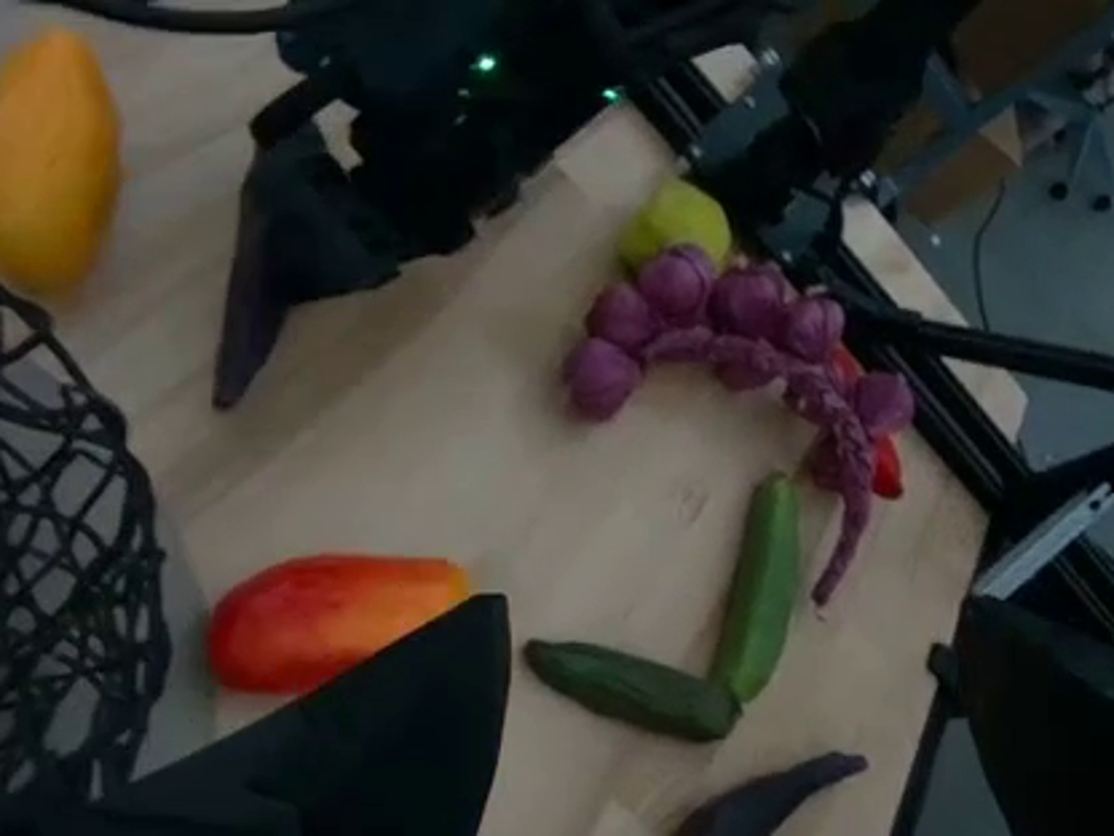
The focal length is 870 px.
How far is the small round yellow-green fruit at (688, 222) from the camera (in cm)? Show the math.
Real size ≈ 6.6 cm
Edge pixels: (629, 224), (726, 221)
Size in pixels = √((726 - 629)² + (224 - 221)²) = 97 px
Distance from the camera = focal length · real size / size in pixels = 870 · 6.6 / 97 = 59.2 cm
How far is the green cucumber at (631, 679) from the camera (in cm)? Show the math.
Real size ≈ 3.6 cm
Edge pixels: (620, 718), (639, 656)
Size in pixels = √((639 - 620)² + (718 - 656)²) = 65 px
Distance from the camera = focal length · real size / size in pixels = 870 · 3.6 / 65 = 48.2 cm
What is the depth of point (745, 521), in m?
0.610
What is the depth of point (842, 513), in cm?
67.3
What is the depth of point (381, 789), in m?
0.068
